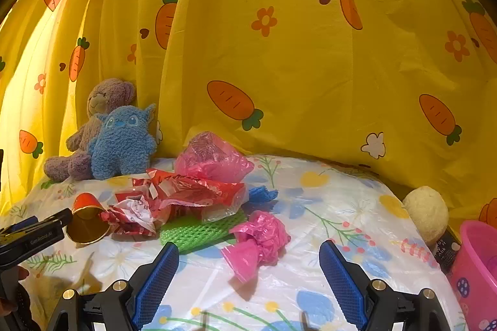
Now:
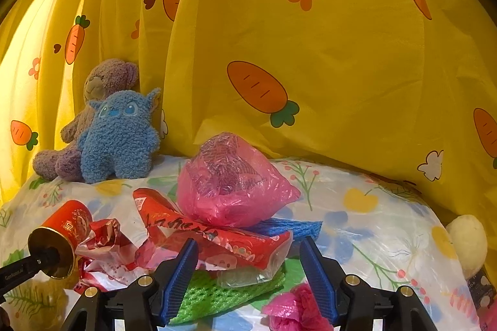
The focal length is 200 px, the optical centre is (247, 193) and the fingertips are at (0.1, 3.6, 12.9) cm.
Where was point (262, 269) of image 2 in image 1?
[228, 206]
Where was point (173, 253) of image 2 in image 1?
[174, 200]
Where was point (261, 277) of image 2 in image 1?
[228, 211]
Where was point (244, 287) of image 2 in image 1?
[219, 222]
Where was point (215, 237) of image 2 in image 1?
[199, 181]
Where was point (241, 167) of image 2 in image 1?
[215, 150]
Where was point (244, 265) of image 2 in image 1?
[217, 203]
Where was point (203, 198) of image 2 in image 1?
[193, 167]
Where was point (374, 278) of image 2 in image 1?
[321, 227]
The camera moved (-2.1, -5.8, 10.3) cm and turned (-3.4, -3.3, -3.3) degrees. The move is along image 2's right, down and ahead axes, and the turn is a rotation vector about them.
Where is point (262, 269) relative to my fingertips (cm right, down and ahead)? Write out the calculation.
In image 1: (228, 206)
Lens distortion: small
With the camera's turn undone = (228, 206) rotated by (3.4, 3.3, 3.3) degrees = (239, 193)
Parallax in y = 193 - 269 = -76 px
Pixels from centre = 193 - 193 = 0 px
Depth = (focal length * move down - pixels from centre * move ahead) / parallax = (200 * (-5.8) - 0 * 10.3) / (-76) = (-1160 - 0) / (-76) = -1160 / (-76) = 15.3 cm
Right of the camera ~ 1.2 cm
Down from the camera ~ 6.2 cm
Offset = (right, down, depth) - fingertips = (1.2, 6.2, 15.3) - (0.1, 3.6, 12.9) = (1.1, 2.6, 2.4) cm
Is that point where the fingertips would close? no
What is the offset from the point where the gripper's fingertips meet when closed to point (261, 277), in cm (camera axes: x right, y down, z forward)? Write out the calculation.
In image 1: (228, 211)
Lens distortion: small
With the camera's turn undone = (228, 211) rotated by (3.4, 3.3, 3.3) degrees = (239, 198)
Parallax in y = 198 - 277 = -79 px
Pixels from centre = 198 - 193 = 5 px
Depth = (focal length * move down - pixels from centre * move ahead) / parallax = (200 * (-5.8) - 5 * 10.3) / (-79) = (-1160 - 51.5) / (-79) = -1211.5 / (-79) = 15.3 cm
Right of the camera ~ 1.2 cm
Down from the camera ~ 6.9 cm
Offset = (right, down, depth) - fingertips = (1.2, 6.9, 15.3) - (0.1, 3.6, 12.9) = (1.1, 3.3, 2.4) cm
Is that point where the fingertips would close? no
